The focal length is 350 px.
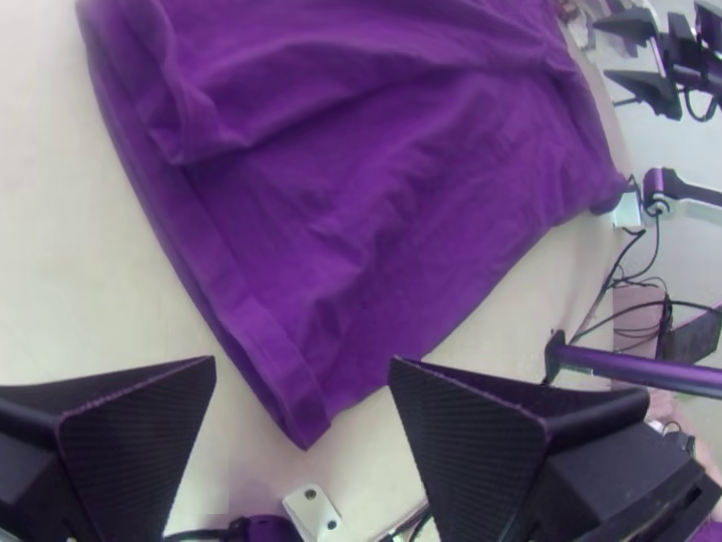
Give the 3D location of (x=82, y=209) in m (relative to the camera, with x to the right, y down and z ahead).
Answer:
(-0.135, -0.032, 0.128)

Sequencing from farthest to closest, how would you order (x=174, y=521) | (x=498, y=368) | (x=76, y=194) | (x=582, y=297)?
(x=582, y=297) → (x=498, y=368) → (x=174, y=521) → (x=76, y=194)

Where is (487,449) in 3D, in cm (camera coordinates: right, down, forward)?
(2.8, 3.7, 6.3)

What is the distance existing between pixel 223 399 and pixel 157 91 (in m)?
0.17

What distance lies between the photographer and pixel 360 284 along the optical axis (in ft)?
0.63

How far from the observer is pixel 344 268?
0.18 metres

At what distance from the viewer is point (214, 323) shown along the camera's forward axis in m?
0.16

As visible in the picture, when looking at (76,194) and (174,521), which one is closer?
(76,194)

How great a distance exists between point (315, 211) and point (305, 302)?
0.05 m

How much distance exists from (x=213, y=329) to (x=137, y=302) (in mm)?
42

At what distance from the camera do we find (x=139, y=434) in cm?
5.8

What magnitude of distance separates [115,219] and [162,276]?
0.127 ft

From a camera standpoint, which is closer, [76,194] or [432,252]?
[76,194]

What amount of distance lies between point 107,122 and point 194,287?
101mm

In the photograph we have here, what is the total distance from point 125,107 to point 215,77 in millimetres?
49

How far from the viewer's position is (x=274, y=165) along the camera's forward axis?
6.82 inches

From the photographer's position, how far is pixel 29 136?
0.352 feet

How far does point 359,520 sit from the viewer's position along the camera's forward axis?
21.7 cm

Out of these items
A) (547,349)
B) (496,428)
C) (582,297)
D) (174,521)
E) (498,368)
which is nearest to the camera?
(496,428)

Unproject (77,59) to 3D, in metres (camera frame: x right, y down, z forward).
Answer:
(-0.151, -0.123, 0.117)

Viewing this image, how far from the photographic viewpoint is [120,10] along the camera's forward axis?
112 mm

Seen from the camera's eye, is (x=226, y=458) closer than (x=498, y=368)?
Yes

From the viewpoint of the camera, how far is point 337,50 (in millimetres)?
174
